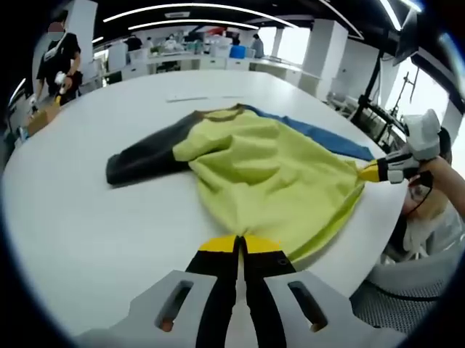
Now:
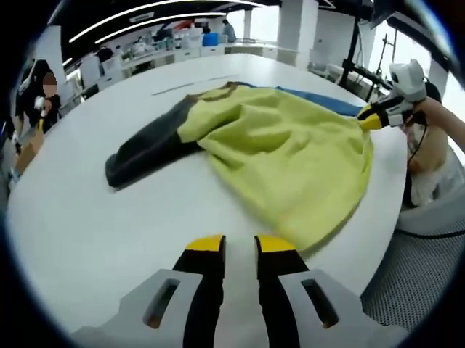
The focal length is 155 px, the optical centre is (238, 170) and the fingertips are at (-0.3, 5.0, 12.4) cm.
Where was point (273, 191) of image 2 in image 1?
[244, 223]
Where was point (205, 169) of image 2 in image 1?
[191, 189]
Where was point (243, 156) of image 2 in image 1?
[227, 183]
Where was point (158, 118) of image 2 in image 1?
[163, 129]
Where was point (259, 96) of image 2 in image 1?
[259, 126]
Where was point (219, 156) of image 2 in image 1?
[205, 180]
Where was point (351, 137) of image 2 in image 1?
[342, 182]
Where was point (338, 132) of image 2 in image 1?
[330, 175]
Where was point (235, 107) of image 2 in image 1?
[227, 137]
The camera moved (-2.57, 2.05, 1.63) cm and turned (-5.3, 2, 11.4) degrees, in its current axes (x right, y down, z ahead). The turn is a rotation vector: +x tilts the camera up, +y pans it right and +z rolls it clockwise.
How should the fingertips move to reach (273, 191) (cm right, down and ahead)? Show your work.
In image 1: (244, 223)
Lens distortion: small
Without the rotation = (244, 223) rotated by (5.3, -2, -11.4) degrees = (247, 206)
Disparity in x = 247 - 273 = -26 px
Pixels from centre = 247 - 238 = 9 px
Depth = (focal length * move right - pixels from centre * move ahead) / disparity = (155 * (-2.57) - 9 * 1.63) / (-26) = (-398.35 - 14.67) / (-26) = -413.02 / (-26) = 15.9 cm
Right of the camera = (x - centre x) * depth / focal length = (273 - 238) * 15.9 / 155 = 3.6 cm
Down from the camera = (y - centre y) * depth / focal length = (191 - 170) * 15.9 / 155 = 2.2 cm
From the fingertips = (right, down, depth) - fingertips = (3.6, 2.2, 15.9) - (-0.3, 5.0, 12.4) = (3.9, -2.8, 3.5) cm
Between the fingers? no
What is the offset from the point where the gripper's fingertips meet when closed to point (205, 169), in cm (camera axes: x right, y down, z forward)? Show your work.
In image 1: (191, 189)
Lens distortion: too large to triangulate
Estimated depth ~ 18.0 cm
Right of the camera = (x - centre x) * depth / focal length = (205 - 238) * 18.0 / 155 = -3.8 cm
Down from the camera = (y - centre y) * depth / focal length = (169 - 170) * 18.0 / 155 = -0.1 cm
From the fingertips = (right, down, depth) - fingertips = (-3.8, -0.1, 18.0) - (-0.3, 5.0, 12.4) = (-3.5, -5.1, 5.6) cm
Between the fingers? no
